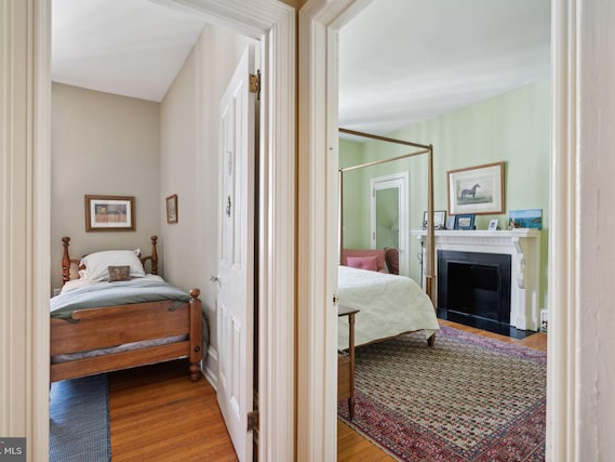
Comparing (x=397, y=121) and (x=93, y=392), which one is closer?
(x=93, y=392)

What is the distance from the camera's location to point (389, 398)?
2.24m

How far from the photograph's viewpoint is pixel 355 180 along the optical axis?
6232 mm

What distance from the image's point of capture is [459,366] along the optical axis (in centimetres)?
279

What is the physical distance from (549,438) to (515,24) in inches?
120

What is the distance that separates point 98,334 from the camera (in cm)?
220

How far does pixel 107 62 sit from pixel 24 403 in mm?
3613

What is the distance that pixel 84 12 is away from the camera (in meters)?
2.61

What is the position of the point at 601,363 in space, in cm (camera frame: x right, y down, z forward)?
(49, 22, 57)

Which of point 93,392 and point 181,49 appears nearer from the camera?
point 93,392

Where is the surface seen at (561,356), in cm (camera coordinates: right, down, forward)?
(48, 24, 64)

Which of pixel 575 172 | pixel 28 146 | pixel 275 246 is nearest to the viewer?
pixel 575 172

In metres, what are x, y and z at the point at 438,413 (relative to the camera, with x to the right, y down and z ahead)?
(0.80, 1.13, 2.06)

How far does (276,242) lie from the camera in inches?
54.5

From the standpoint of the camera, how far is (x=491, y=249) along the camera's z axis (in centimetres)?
417

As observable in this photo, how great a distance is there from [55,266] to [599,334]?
496cm

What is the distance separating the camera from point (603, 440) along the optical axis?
22.2 inches

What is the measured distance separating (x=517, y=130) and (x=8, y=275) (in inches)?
184

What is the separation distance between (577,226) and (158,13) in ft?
10.6

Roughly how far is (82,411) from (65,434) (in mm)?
259

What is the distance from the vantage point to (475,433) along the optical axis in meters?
1.87

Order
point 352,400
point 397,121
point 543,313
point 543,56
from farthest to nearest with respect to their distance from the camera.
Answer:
point 397,121, point 543,313, point 543,56, point 352,400
